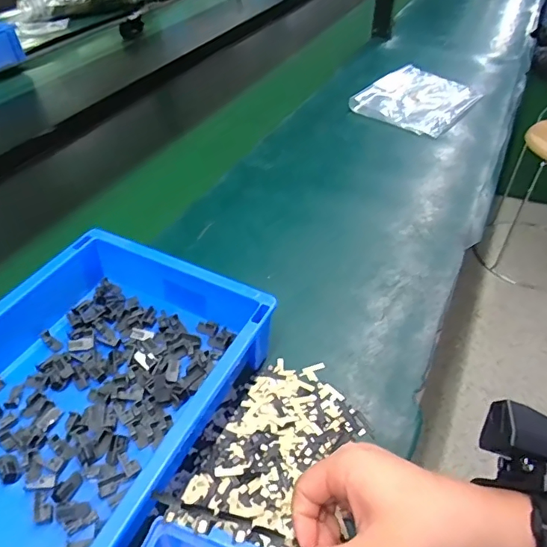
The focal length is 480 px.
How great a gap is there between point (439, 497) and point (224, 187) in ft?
1.65

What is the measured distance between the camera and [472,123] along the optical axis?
0.85m

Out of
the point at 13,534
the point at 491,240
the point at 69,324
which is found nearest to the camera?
the point at 13,534

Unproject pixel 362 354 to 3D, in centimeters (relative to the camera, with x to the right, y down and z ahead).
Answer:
(8.8, 8.0, 47.5)

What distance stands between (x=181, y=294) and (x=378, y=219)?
31.2cm

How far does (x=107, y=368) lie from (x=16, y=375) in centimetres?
7.7

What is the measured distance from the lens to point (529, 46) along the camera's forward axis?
3.565 ft

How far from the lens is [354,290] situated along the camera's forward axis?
54.9cm

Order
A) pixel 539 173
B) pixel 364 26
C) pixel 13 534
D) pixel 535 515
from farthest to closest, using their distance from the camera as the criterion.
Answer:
pixel 539 173, pixel 364 26, pixel 13 534, pixel 535 515

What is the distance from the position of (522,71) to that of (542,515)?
1058mm

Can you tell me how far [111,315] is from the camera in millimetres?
463

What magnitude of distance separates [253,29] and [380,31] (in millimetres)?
370

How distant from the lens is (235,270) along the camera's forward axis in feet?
1.91

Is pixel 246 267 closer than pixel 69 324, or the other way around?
pixel 69 324

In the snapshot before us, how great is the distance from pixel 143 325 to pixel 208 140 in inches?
19.44

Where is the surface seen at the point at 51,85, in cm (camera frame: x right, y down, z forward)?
(-47.9, -40.5, 103.1)

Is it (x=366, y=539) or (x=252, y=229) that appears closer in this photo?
(x=366, y=539)

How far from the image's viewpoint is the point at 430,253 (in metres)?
0.58

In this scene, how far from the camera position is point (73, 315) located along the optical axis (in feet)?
1.52

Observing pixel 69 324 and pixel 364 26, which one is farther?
pixel 364 26

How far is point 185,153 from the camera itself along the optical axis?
852 millimetres

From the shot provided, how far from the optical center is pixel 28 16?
4.292 ft

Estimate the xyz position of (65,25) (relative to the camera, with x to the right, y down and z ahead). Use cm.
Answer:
(-53.2, -63.4, 122.3)
